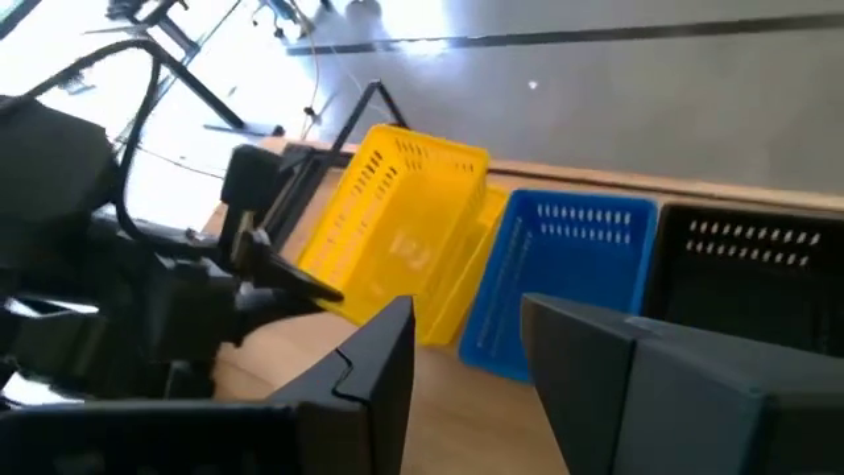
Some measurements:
Getting the black basket at (x=745, y=281) to the blue basket at (x=570, y=255) means moving it which way on screen, right or left? Left
Going by the image alone, is the yellow basket at (x=402, y=210) on the right or the left of the black basket at (x=745, y=281)? Left
When the yellow basket at (x=402, y=210) is the comparison point, does the black basket at (x=745, y=281) sit farther from the camera or closer to it? Closer
